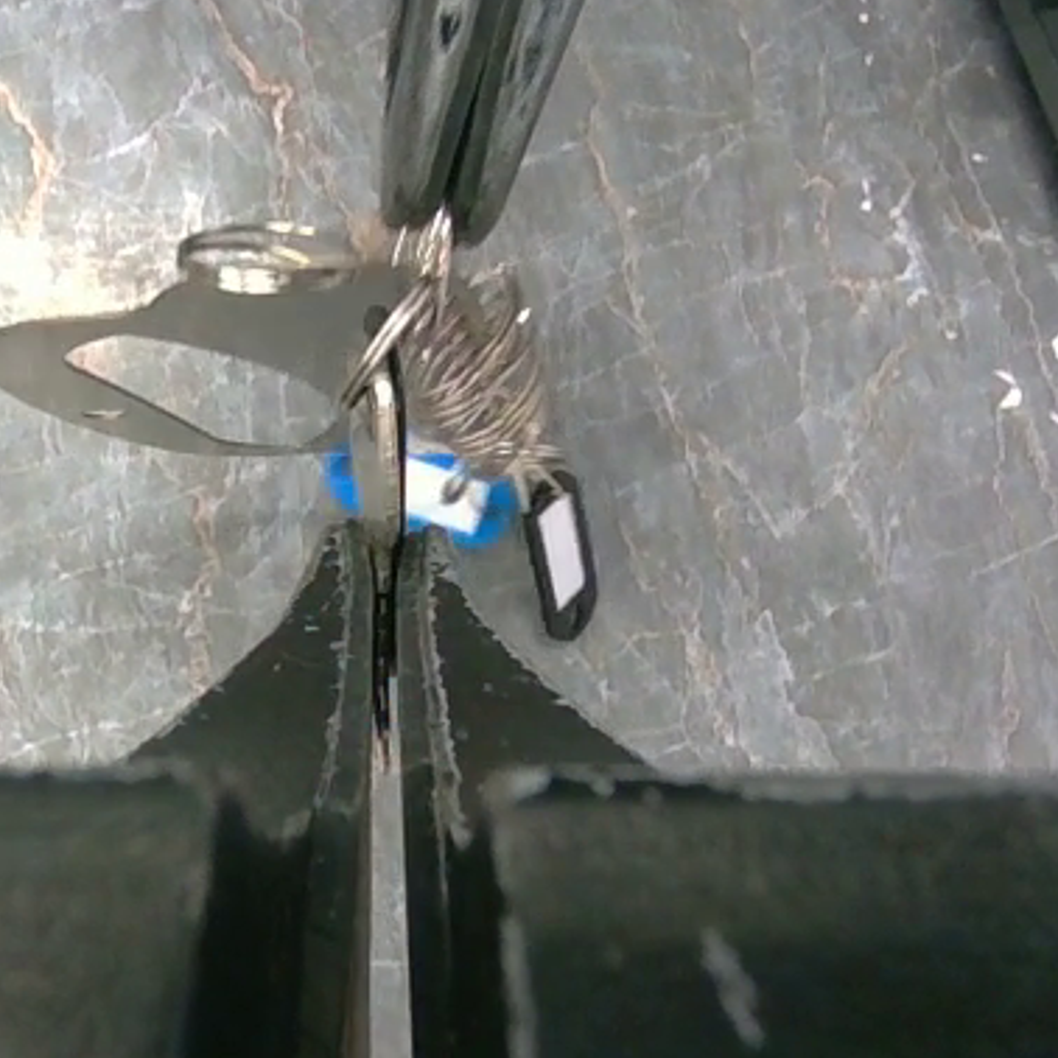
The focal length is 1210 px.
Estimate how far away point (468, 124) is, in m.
0.125
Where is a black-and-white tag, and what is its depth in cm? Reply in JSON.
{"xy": [552, 519], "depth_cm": 32.1}
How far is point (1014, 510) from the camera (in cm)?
35.4
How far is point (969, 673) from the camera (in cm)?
34.3
